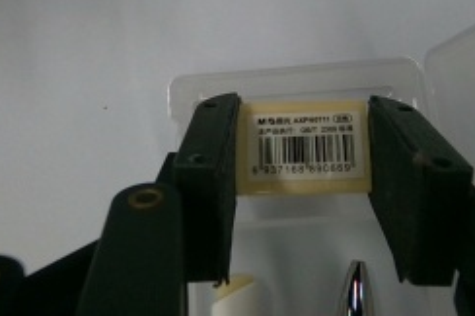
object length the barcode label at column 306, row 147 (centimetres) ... 2.4
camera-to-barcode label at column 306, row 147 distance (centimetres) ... 8.8
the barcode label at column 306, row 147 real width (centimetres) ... 1.4
